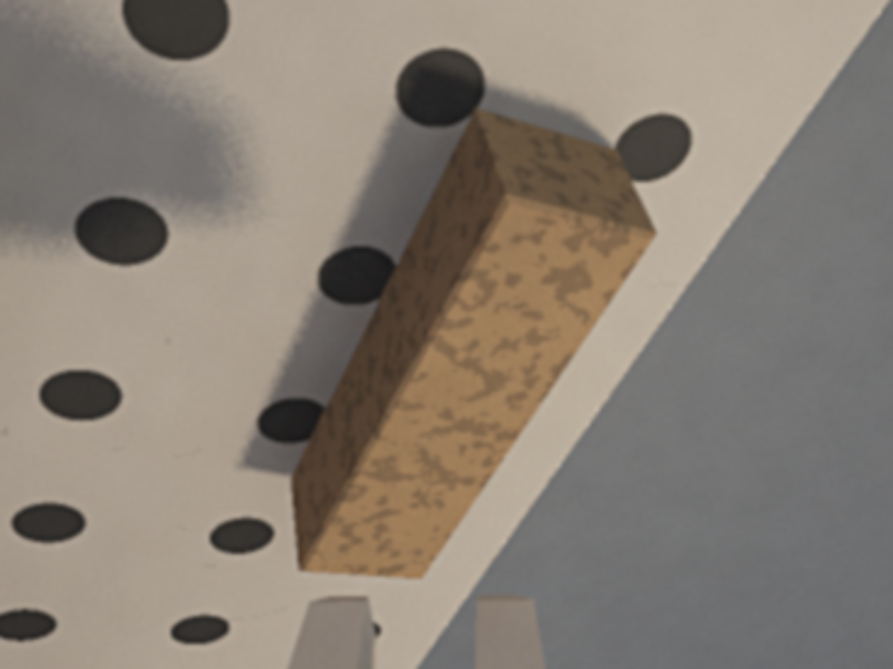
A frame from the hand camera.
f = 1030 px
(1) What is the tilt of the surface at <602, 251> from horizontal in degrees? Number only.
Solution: 0
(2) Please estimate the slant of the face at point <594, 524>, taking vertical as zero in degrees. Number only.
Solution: 90
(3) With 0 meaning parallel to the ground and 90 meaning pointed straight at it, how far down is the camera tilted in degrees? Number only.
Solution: 44
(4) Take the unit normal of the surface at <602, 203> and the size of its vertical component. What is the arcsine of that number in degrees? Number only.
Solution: 0
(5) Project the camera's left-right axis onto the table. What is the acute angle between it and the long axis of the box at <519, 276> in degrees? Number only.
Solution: 67
